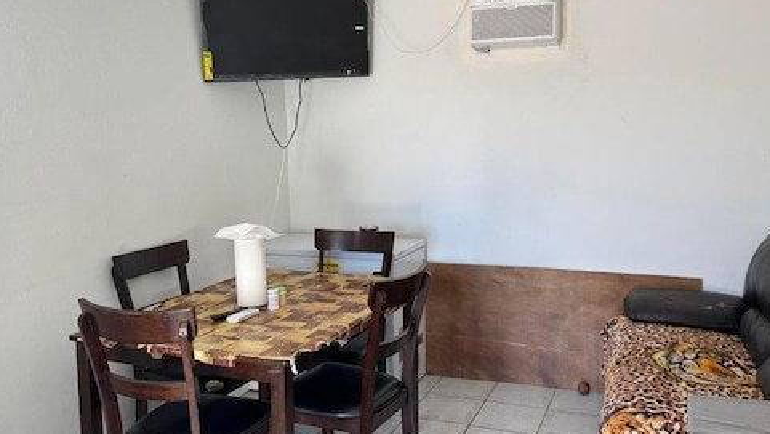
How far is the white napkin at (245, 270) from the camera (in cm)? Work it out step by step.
Edge pixels: (246, 222), (246, 308)
Real size: about 32.9 cm
Size in pixels = 308 - 222 = 86 px
Focal length: about 680 px
Distance = focal length * real size / size in pixels = 680 * 32.9 / 86 = 260.1 cm
